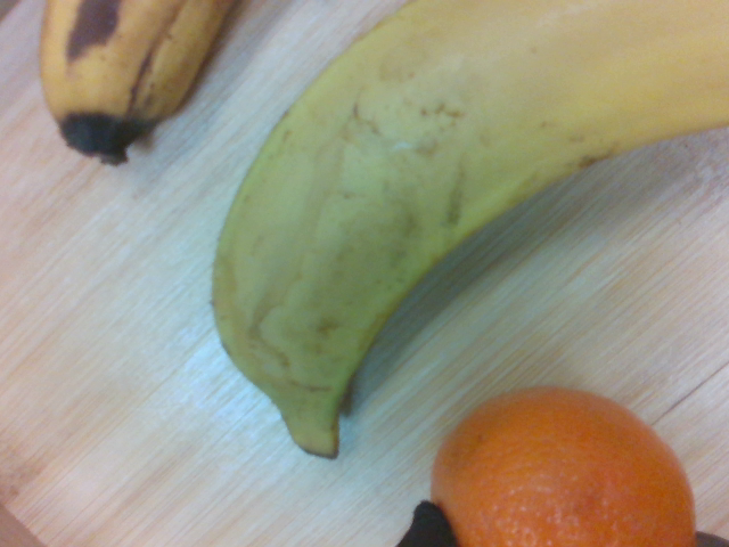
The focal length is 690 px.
(1) If I'm looking through this camera, how far away is the yellow banana @ column 342, row 239 in cm?
Solution: 12.5cm
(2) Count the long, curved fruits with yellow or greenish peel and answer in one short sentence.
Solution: There are two of them.
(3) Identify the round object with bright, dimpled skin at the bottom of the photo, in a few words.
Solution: an orange citrus fruit
(4) Please compute the straight-line distance between the surface at column 15, row 446 and the yellow banana @ column 342, row 239. Give it in cm.
Solution: 11.0cm
(5) Tell me the distance from the camera to the surface at column 424, row 68. Give it in cm.
Solution: 11.5cm
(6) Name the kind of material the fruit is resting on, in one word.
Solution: Wood
